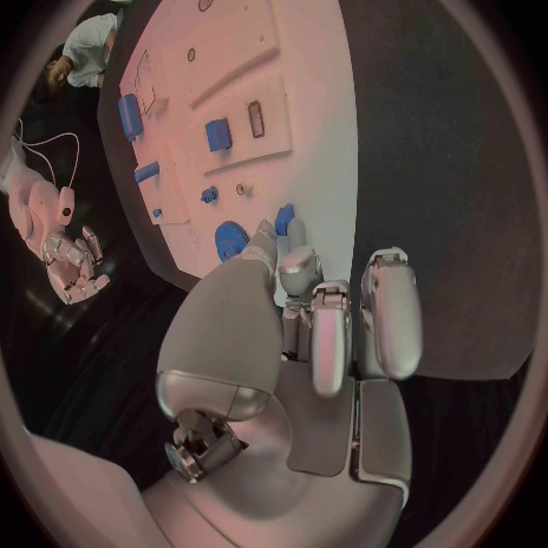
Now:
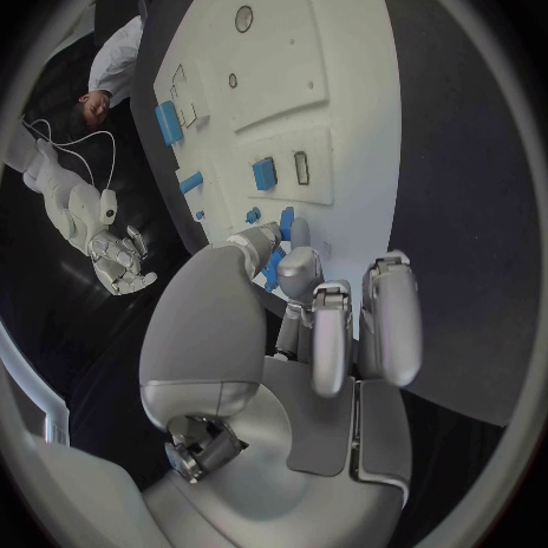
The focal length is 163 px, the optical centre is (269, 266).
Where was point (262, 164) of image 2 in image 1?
[216, 124]
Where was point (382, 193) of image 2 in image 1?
[341, 125]
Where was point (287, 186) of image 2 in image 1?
[242, 144]
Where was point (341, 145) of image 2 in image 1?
[295, 88]
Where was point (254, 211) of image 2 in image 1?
[211, 190]
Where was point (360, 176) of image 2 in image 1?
[317, 114]
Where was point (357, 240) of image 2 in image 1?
[322, 189]
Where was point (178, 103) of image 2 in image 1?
[140, 92]
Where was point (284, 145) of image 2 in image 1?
[237, 101]
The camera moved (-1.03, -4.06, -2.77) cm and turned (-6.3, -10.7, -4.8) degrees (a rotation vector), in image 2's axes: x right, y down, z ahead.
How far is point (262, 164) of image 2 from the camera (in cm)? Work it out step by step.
Match in image 1: (216, 124)
Lens distortion: too large to triangulate
Estimated depth ≈ 13.5 cm
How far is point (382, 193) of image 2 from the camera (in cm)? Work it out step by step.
Match in image 1: (341, 125)
Lens distortion: too large to triangulate
Estimated depth ≈ 9.9 cm
